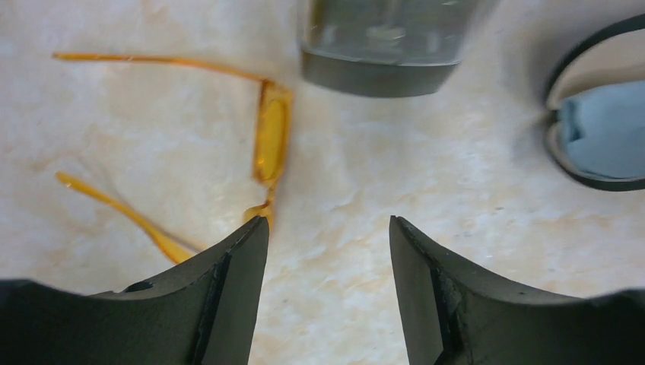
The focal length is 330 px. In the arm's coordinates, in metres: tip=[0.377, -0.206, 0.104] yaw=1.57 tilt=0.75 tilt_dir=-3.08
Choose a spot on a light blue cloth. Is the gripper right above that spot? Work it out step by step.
Light blue cloth: at (601, 114)
Spot straight below the gripper: (334, 195)
Offset right in the picture ≈ 0.163 m
Offset up in the picture ≈ 0.055 m
Picture right, in the arm's axes = (cos(yaw), sin(yaw)) = (cos(1.57), sin(1.57)) = (0.001, 1.000)
Picture up, in the arm's axes = (-sin(yaw), cos(yaw)) = (-1.000, 0.001)
Move = offset right · picture right + offset up · picture up = 0.163 · (0.001, 1.000) + 0.055 · (-1.000, 0.001) = (-0.055, 0.163) m
Target = tip + move = (0.377, -0.206) + (-0.055, 0.163) = (0.322, -0.043) m
Length of the move = √((-0.055)² + 0.163²) = 0.172 m
Lined up (within 0.02 m)? 0.172 ≥ 0.02, so no
